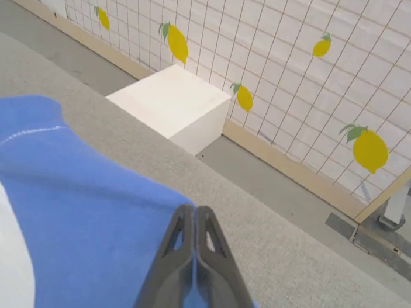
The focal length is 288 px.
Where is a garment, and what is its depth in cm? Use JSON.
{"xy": [84, 222], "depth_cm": 18.4}
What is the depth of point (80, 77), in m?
1.02
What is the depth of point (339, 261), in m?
0.29
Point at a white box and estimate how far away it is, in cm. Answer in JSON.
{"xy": [174, 106], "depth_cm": 74.8}
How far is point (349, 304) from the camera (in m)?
0.26
